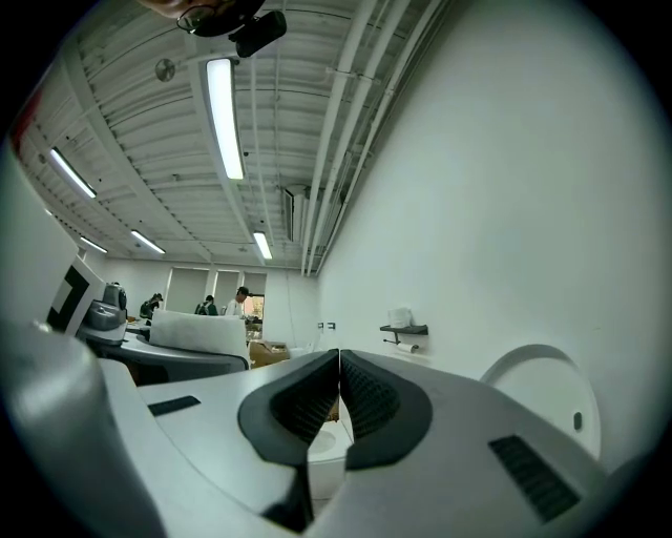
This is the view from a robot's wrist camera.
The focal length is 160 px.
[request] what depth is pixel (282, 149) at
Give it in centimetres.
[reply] Around 161.4 centimetres.
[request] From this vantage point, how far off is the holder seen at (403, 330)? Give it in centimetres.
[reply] Around 73.2 centimetres.
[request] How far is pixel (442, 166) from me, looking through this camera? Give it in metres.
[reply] Around 0.627 metres.
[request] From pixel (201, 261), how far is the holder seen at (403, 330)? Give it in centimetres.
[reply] Around 593.0 centimetres.
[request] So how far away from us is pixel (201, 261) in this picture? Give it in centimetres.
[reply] Around 418.8 centimetres.
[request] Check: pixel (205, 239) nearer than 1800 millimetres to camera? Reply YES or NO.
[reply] NO.
